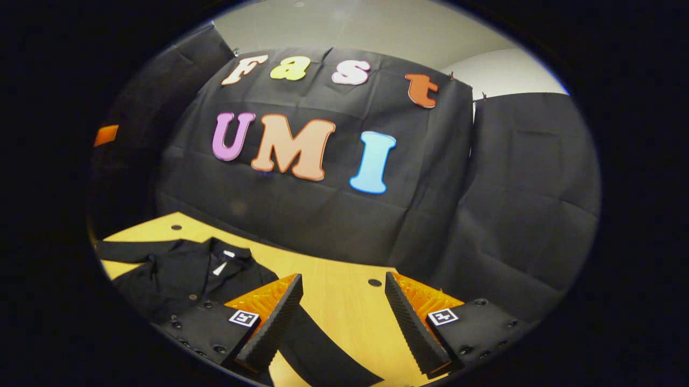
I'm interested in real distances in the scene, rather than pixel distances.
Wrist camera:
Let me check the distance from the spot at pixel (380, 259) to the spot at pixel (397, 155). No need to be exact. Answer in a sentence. The straight-line distance between the spot at pixel (380, 259) and the spot at pixel (397, 155) is 0.53 m.
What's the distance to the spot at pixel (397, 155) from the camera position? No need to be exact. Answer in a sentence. The camera sees the spot at pixel (397, 155) at a depth of 0.69 m.
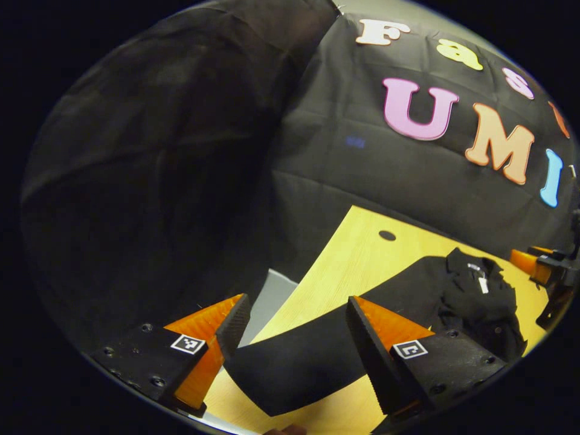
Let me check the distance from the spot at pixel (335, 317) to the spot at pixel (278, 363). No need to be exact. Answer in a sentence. The straight-line distance between the spot at pixel (335, 317) and the spot at pixel (278, 363) is 0.11 m.
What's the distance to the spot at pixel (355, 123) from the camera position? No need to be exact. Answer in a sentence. The camera sees the spot at pixel (355, 123) at a depth of 0.65 m.
